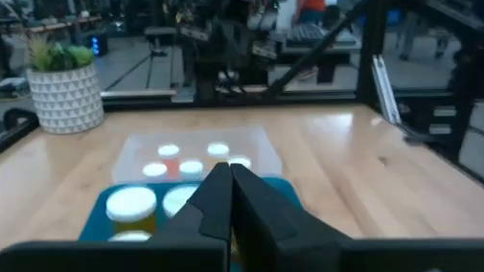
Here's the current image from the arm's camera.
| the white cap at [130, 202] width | 4.4 cm |
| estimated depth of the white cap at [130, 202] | 27.8 cm |
